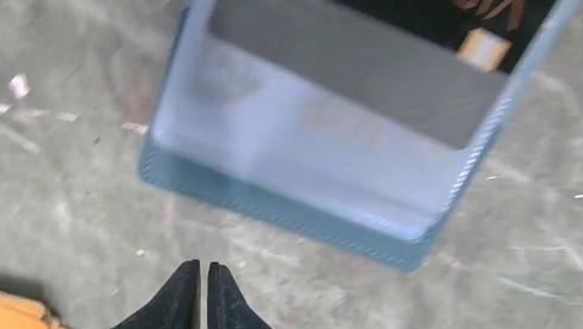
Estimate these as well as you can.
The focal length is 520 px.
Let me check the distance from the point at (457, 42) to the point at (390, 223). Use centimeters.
6.0
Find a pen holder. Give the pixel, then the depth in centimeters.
Not visible.
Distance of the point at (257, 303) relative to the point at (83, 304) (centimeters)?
7.2
